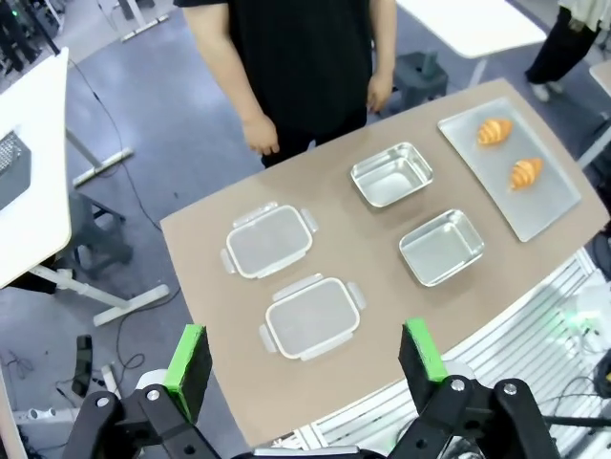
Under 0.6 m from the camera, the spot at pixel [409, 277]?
No.
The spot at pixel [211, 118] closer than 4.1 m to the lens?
Yes.
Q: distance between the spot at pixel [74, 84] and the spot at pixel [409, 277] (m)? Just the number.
3.15
